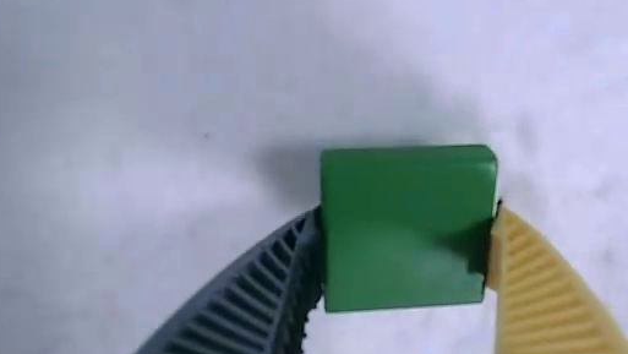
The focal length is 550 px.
Prompt: I'd like the distance from the camera to the green square. I need it in inches.
Response: About 4.6 inches

Prompt: Quick check: width of the green square? I need it in inches.
Response: About 1.4 inches

